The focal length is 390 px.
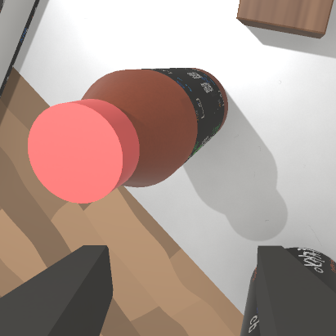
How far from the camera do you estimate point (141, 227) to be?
11.13 inches

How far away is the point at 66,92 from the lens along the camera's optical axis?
0.888 feet

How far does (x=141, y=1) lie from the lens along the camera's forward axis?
9.45 inches

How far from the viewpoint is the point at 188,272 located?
0.281 metres

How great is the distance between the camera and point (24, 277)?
0.326 m

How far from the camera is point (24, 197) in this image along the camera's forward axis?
306 millimetres

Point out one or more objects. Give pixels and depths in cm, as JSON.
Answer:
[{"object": "bottle", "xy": [126, 132], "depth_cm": 11.7}]

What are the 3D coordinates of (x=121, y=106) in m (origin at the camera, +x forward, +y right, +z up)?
(0.129, -0.015, 0.020)

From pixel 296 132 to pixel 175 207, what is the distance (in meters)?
0.095

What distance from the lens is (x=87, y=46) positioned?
258mm

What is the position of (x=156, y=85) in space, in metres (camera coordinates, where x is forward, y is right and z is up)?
(0.144, -0.004, 0.030)

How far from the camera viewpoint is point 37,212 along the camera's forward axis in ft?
1.004
